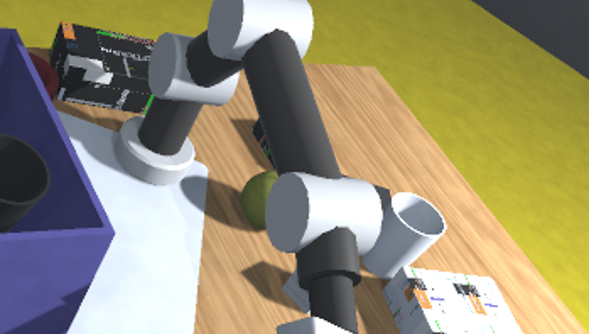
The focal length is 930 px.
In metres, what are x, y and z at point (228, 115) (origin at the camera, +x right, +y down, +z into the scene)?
(-0.097, -0.076, 1.367)

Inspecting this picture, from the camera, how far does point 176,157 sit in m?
1.175

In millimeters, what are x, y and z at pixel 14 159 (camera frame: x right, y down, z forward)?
(-264, -8, 854)

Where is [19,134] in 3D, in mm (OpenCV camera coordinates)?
(-293, -36, 968)

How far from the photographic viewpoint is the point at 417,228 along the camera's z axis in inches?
49.52

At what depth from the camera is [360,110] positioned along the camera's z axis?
1551 mm

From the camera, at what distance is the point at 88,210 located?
2.784ft

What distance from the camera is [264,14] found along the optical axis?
0.958m

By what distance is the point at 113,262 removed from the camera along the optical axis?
1038mm

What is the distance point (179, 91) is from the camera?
3.573ft

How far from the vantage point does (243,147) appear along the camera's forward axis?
1324 millimetres

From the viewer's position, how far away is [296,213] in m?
0.882
